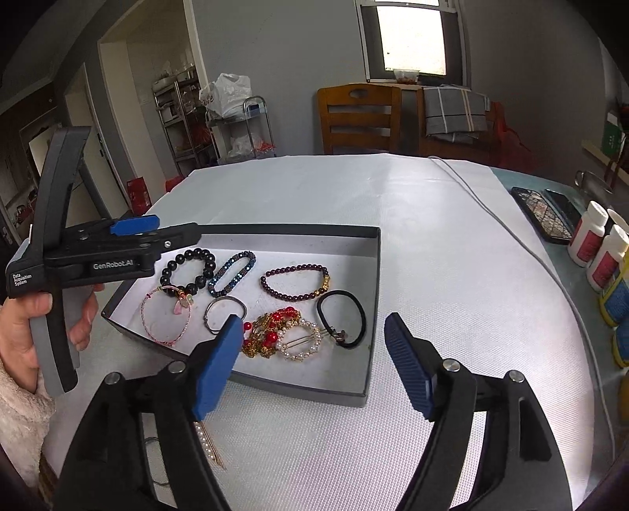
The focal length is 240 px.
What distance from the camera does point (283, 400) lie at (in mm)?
167

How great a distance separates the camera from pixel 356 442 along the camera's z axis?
134 mm

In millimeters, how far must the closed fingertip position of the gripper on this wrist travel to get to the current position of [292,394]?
69

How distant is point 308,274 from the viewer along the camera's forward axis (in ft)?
0.857

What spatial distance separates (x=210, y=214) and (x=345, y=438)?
0.402 m

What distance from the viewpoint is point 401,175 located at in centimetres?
42.0

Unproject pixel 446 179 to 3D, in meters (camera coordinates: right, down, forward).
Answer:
(0.256, -0.150, 0.393)

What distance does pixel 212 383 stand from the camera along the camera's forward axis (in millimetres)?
73

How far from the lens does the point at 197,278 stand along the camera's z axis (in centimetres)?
26.0

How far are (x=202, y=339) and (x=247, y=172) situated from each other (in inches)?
16.88

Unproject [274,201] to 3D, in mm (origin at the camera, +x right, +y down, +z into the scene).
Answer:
(-63, -97, 404)

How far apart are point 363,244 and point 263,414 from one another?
0.638ft

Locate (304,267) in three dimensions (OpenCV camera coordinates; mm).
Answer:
(-8, 11, 265)

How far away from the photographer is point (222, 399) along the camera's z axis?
169 mm

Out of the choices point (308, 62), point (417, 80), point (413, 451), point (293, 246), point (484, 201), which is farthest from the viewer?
point (308, 62)

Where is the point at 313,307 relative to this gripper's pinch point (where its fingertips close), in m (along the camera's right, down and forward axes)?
(0.000, 0.011, 0.099)

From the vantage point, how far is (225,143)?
1318mm

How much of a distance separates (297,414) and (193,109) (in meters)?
2.613

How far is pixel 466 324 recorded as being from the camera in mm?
188

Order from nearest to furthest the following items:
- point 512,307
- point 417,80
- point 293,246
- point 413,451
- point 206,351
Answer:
point 206,351 → point 413,451 → point 512,307 → point 293,246 → point 417,80

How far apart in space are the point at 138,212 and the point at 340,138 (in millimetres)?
2007

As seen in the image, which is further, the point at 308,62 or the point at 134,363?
the point at 308,62

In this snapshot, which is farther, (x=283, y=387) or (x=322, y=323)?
(x=322, y=323)

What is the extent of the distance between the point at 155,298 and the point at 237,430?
0.663 feet

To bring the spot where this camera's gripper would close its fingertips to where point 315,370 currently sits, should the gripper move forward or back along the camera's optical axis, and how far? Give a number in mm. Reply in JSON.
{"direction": "forward", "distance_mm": 52}

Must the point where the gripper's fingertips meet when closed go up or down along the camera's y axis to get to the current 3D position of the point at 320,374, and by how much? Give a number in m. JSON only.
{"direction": "down", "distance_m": 0.057}

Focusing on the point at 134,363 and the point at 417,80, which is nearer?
the point at 134,363
